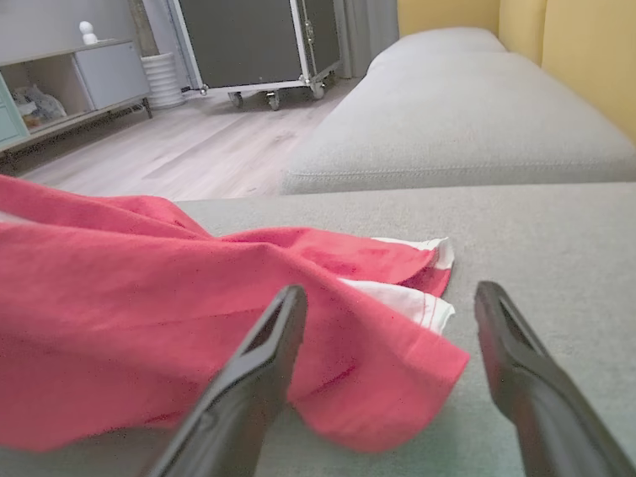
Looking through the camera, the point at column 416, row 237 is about 31.2 cm away.
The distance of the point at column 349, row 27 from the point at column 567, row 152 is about 326.9 cm.
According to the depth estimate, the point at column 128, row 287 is 15.7 cm from the camera.
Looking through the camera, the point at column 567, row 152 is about 53.6 cm away.
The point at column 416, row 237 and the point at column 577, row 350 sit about 14.5 cm from each other.
